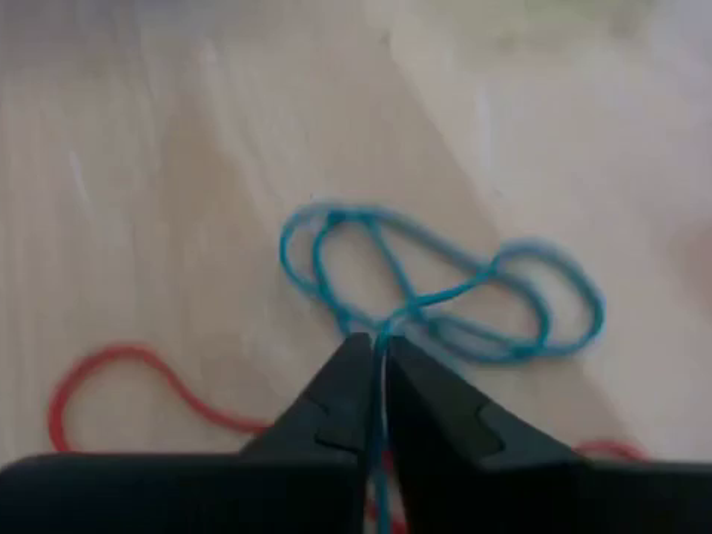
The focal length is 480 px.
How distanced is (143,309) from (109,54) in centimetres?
10.9

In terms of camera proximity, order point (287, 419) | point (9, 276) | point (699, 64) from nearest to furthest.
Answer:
1. point (287, 419)
2. point (9, 276)
3. point (699, 64)

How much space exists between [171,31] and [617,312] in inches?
7.31

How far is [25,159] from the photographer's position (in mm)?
142

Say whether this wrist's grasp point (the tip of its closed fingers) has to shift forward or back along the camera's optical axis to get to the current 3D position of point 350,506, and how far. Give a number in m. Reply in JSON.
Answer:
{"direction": "back", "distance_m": 0.074}

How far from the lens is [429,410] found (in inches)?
2.86

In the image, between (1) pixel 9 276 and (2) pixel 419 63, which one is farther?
(2) pixel 419 63

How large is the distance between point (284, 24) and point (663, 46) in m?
0.170

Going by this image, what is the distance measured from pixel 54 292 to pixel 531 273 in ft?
0.430

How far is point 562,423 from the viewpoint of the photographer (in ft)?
0.391

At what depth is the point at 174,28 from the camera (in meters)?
0.185

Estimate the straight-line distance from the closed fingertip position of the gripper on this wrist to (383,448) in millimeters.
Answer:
23

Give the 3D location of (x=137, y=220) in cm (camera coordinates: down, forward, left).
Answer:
(-1.3, 13.5, 6.3)

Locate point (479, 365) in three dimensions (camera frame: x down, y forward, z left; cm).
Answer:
(2.5, 12.5, -3.2)

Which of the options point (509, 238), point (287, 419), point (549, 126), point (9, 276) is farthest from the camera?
point (549, 126)

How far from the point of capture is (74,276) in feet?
0.404

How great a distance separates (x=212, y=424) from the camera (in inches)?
4.25

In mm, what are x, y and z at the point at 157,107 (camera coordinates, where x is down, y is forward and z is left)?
(-54, 160, 68)

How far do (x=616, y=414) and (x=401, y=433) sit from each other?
0.218 feet

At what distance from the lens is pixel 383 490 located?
105 millimetres

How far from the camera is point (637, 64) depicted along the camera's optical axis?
0.210m

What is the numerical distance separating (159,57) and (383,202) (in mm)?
103

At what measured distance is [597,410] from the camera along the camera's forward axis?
0.401 feet

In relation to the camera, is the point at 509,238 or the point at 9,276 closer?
the point at 9,276

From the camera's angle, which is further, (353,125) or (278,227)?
(353,125)

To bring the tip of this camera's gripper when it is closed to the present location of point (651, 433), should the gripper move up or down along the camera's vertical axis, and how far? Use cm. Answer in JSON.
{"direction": "down", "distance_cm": 2.2}

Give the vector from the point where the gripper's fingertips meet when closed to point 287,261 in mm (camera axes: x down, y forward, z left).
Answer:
(-20, 23, 25)
